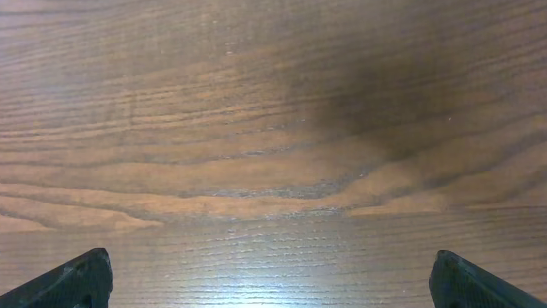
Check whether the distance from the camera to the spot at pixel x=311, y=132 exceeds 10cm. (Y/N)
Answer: Y
